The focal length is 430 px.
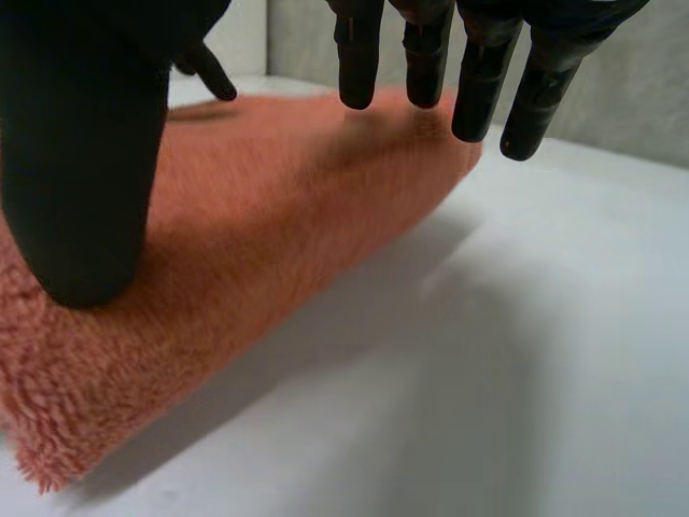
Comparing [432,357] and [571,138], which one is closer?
[432,357]

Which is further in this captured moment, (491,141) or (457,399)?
(491,141)

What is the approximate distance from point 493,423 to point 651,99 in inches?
18.73

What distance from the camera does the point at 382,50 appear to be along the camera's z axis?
686 mm

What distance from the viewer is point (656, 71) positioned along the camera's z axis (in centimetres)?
47.5

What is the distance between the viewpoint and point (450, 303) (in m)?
0.275

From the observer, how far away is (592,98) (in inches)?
20.46

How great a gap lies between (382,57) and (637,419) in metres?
0.629

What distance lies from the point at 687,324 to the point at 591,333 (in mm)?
81

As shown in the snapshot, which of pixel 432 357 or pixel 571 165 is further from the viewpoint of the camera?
pixel 571 165

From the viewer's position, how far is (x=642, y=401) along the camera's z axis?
23.0 cm

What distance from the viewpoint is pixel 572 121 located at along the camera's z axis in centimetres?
54.0

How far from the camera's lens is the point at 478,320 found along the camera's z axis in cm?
26.4

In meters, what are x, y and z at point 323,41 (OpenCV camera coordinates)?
(-0.031, -0.383, 0.757)

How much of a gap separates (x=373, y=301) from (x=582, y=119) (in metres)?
0.436

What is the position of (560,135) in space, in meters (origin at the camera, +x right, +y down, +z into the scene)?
(0.288, -0.157, 0.552)

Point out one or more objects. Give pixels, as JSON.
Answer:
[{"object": "towel", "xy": [248, 248]}]

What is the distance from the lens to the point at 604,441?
208mm
